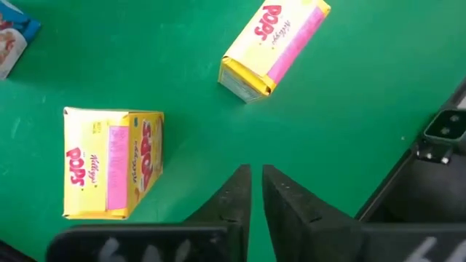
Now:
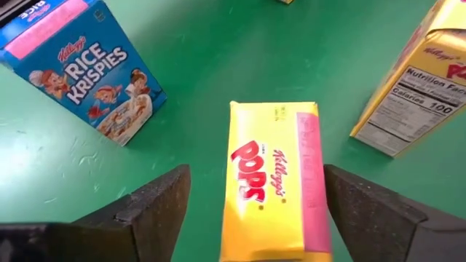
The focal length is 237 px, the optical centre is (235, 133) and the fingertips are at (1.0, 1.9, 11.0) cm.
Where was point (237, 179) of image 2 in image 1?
[69, 171]
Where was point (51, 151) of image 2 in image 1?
out of view
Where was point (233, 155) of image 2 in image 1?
[67, 153]
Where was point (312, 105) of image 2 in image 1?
[122, 118]
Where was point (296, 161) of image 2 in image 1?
[105, 162]
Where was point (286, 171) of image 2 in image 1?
[98, 168]
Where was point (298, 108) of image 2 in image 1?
[111, 122]
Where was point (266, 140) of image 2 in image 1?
[86, 147]
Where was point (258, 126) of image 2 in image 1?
[81, 137]
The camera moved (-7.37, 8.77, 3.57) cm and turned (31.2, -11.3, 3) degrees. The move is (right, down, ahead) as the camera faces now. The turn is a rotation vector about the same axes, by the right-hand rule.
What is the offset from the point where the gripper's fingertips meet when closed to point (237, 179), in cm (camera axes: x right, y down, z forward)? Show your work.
Same point in image 1: (69, 171)
Lens distortion: small
With the camera's turn undone = (69, 171) rotated by (-31.2, 11.3, -3) degrees = (103, 327)
Parallax in y = 327 - 179 = 148 px
Pixels from centre = 327 - 133 = 194 px
Depth = (focal length × move down - pixels from centre × move ahead) / parallax = (237 × 8.77 - 194 × 3.57) / 148 = (2078.49 - 692.58) / 148 = 1385.91 / 148 = 9.4 cm
Right of the camera = (x - centre x) × depth / focal length = (237 - 235) × 9.4 / 237 = 0.1 cm
Down from the camera = (y - centre y) × depth / focal length = (179 - 133) × 9.4 / 237 = 1.8 cm
From the fingertips = (right, down, depth) - fingertips = (0.1, 1.8, 9.4) - (1.0, 1.9, 11.0) = (-0.9, -0.1, -1.6) cm
Would the fingertips close on that exact spot? yes
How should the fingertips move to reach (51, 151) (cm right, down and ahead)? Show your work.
Same point in image 1: out of view, so can't triangulate
Depth ≈ 25.0 cm
Right of the camera ≈ -19.7 cm
Down from the camera ≈ 2.0 cm
From the fingertips = (right, down, depth) - fingertips = (-19.7, 2.0, 25.0) - (1.0, 1.9, 11.0) = (-20.7, 0.1, 14.0) cm
Would the fingertips close on that exact spot? no
